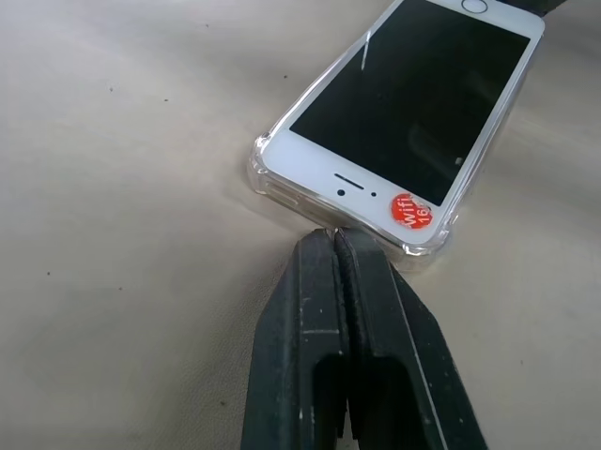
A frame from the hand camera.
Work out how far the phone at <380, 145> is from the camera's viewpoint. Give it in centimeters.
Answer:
11.5 cm.
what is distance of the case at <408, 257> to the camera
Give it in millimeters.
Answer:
101 mm.
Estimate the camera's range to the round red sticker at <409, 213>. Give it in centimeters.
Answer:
10.5 cm.
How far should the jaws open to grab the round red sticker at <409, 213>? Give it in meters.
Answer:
0.012 m.
